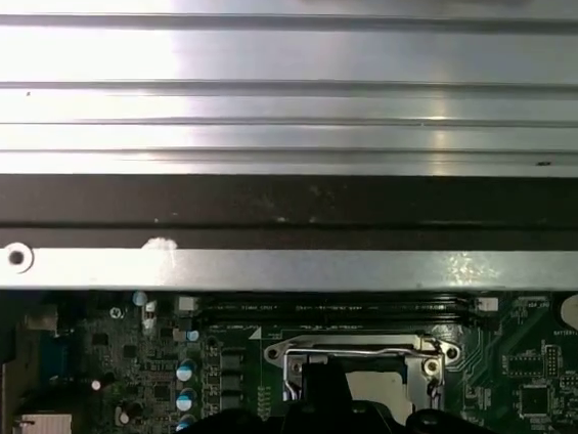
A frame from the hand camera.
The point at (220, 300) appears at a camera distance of 21.0 cm.
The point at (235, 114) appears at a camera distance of 24.2 cm.
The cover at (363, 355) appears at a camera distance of 20.6 cm.
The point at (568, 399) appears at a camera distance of 20.9 cm.
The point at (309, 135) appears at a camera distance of 24.4 cm.
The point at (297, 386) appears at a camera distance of 20.7 cm.
